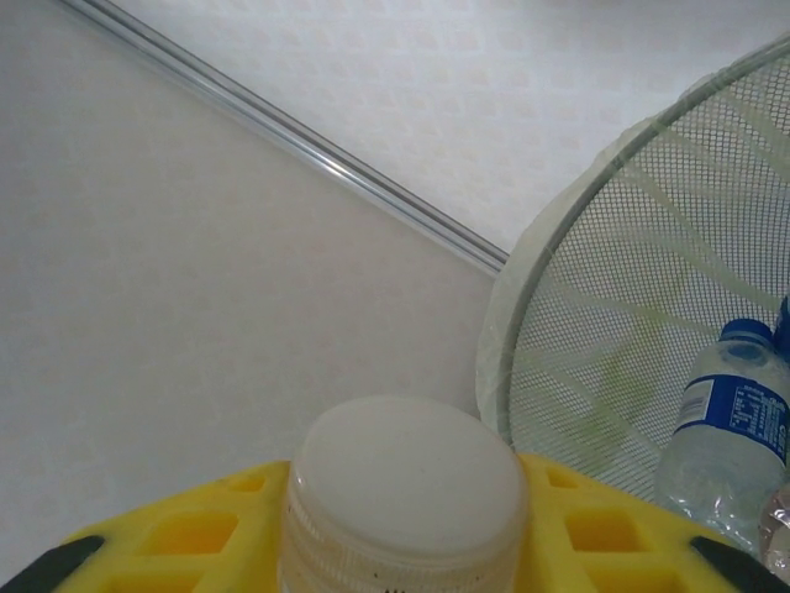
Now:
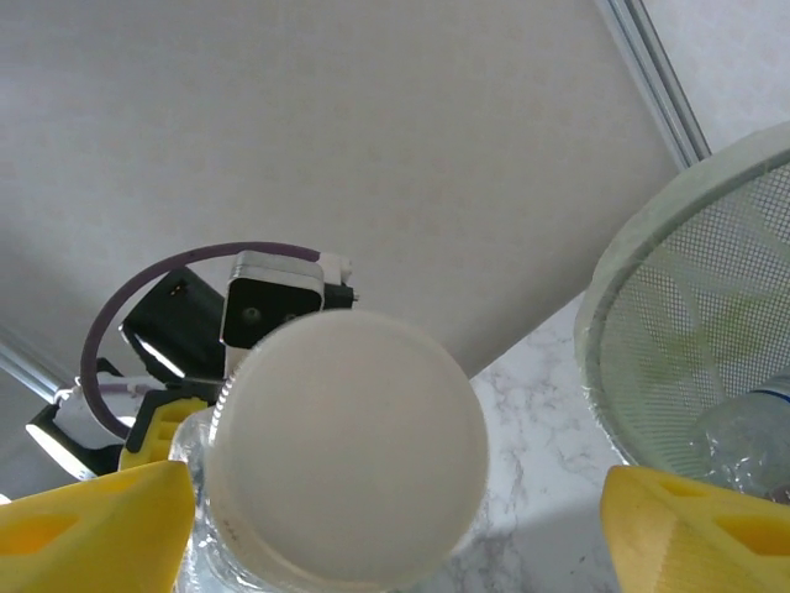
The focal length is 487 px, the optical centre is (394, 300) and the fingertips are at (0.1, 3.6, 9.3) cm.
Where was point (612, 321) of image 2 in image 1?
[520, 440]
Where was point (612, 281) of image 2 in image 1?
[497, 401]
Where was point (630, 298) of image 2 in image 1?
[521, 410]
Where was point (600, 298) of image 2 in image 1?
[496, 422]
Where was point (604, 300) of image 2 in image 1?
[500, 424]
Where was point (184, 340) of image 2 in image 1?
out of view
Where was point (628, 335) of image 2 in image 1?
[542, 444]
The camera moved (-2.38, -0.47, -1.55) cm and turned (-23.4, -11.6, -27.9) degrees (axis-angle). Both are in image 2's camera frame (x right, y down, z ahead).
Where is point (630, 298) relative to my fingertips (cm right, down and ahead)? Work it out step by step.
Same point in image 1: (521, 410)
Lens distortion: small
With the camera's turn undone = (521, 410) rotated by (23.4, 11.6, 27.9) degrees = (603, 289)
Disparity in x = 603 − 630 = -27 px
Pixels from centre = 603 − 394 = 209 px
Depth = (focal length × move right − pixels from centre × move ahead) / disparity = (487 × (-2.38) − 209 × (-1.55)) / (-27) = (-1159.06 − (-323.95)) / (-27) = -835.11 / (-27) = 30.9 cm
Right of the camera = (x − centre x) × depth / focal length = (630 − 394) × 30.9 / 487 = 15.0 cm
Down from the camera = (y − centre y) × depth / focal length = (298 − 300) × 30.9 / 487 = -0.1 cm
Offset = (right, down, depth) − fingertips = (15.0, -0.1, 30.9) − (0.1, 3.6, 9.3) = (14.9, -3.7, 21.6) cm
Between the fingers? no
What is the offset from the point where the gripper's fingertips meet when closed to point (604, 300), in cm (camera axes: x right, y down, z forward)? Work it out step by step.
Same point in image 1: (500, 424)
Lens distortion: small
With the camera's turn undone = (500, 424) rotated by (23.4, 11.6, 27.9) degrees = (575, 291)
Disparity in x = 575 − 604 = -29 px
Pixels from centre = 575 − 394 = 181 px
Depth = (focal length × move right − pixels from centre × move ahead) / disparity = (487 × (-2.38) − 181 × (-1.55)) / (-29) = (-1159.06 − (-280.55)) / (-29) = -878.51 / (-29) = 30.3 cm
Right of the camera = (x − centre x) × depth / focal length = (604 − 394) × 30.3 / 487 = 13.1 cm
Down from the camera = (y − centre y) × depth / focal length = (300 − 300) × 30.3 / 487 = 0.0 cm
Offset = (right, down, depth) − fingertips = (13.1, 0.0, 30.3) − (0.1, 3.6, 9.3) = (13.0, -3.6, 21.0) cm
Between the fingers? no
